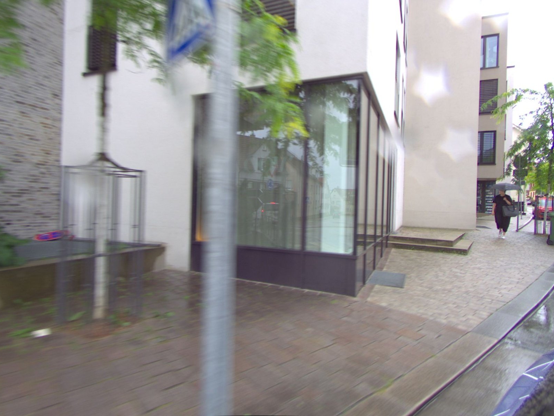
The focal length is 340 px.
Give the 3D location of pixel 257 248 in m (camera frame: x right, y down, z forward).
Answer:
(-0.34, 0.67, 5.93)

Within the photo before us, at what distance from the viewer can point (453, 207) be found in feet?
50.3

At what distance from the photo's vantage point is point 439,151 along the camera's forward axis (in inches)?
612

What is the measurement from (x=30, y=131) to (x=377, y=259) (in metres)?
7.85

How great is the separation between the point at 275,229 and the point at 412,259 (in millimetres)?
4071

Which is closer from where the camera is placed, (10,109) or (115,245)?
(115,245)

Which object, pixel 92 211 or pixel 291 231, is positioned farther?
pixel 291 231

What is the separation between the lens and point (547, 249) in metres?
10.9

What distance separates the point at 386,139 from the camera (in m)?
8.63

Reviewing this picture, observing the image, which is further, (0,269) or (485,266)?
(485,266)

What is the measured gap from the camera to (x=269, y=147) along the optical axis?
628 cm

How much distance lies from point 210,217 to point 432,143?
12459 mm

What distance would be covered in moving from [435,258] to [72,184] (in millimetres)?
7959

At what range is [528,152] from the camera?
620 inches

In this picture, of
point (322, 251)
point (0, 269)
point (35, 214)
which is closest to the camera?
point (0, 269)

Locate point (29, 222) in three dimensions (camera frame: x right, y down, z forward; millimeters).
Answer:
(-5326, 288, 7116)

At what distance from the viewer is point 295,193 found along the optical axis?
6.11 metres

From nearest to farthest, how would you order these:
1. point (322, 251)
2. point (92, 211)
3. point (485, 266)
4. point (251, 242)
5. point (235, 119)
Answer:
point (235, 119)
point (92, 211)
point (322, 251)
point (251, 242)
point (485, 266)

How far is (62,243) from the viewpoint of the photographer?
3.56 m

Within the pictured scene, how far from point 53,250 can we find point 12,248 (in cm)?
104

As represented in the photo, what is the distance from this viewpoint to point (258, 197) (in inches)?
252

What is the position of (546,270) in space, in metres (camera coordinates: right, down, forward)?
(5.73, 1.27, 7.68)

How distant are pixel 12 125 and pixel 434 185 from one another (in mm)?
15280
